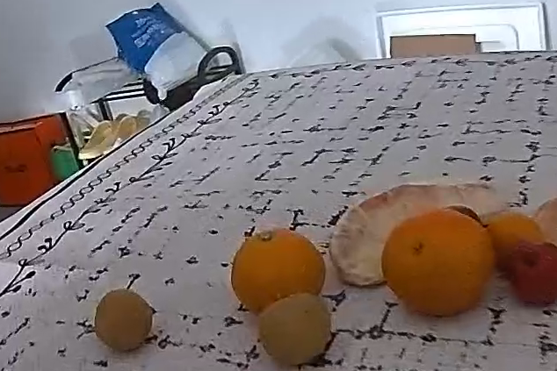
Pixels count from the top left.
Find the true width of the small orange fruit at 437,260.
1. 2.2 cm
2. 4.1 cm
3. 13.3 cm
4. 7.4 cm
2. 4.1 cm
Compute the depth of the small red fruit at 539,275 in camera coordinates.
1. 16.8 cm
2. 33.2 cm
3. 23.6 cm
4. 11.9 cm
3. 23.6 cm
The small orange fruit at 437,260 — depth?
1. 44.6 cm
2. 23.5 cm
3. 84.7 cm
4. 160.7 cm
2. 23.5 cm
